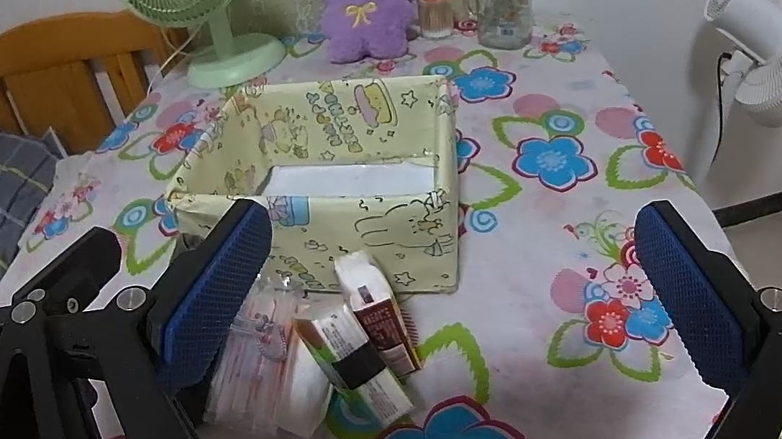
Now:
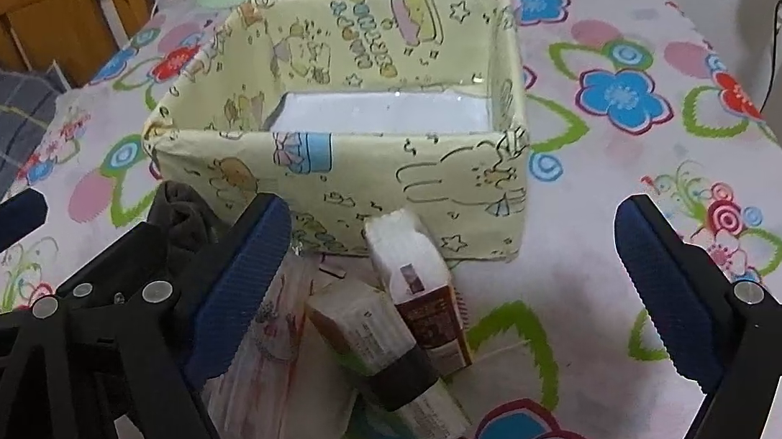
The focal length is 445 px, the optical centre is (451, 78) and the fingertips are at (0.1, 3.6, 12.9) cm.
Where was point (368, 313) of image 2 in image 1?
[334, 316]
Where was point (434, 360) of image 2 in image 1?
[386, 359]
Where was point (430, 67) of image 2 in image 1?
[388, 144]
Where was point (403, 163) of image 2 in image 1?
[359, 217]
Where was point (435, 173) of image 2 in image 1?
[382, 224]
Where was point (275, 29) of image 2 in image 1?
[262, 115]
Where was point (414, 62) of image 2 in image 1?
[375, 140]
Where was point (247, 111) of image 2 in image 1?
[242, 181]
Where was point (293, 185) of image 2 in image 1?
[282, 235]
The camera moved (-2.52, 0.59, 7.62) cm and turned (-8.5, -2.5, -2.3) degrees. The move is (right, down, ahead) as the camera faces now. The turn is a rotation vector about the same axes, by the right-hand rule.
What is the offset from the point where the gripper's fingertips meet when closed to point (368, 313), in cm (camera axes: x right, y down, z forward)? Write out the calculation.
In image 1: (334, 316)
Lens distortion: too large to triangulate
Estimated depth ≈ 13.4 cm
Right of the camera ≈ -2.8 cm
Down from the camera ≈ 8.0 cm
Offset = (right, down, depth) − fingertips = (-2.8, 8.0, 13.4) − (0.1, 3.6, 12.9) = (-2.9, 4.4, 0.5) cm
Between the fingers? no
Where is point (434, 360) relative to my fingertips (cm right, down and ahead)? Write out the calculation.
In image 1: (386, 359)
Lens distortion: too large to triangulate
Estimated depth ≈ 16.4 cm
Right of the camera ≈ -0.8 cm
Down from the camera ≈ 12.2 cm
Offset = (right, down, depth) − fingertips = (-0.8, 12.2, 16.4) − (0.1, 3.6, 12.9) = (-0.9, 8.6, 3.5) cm
Between the fingers? no
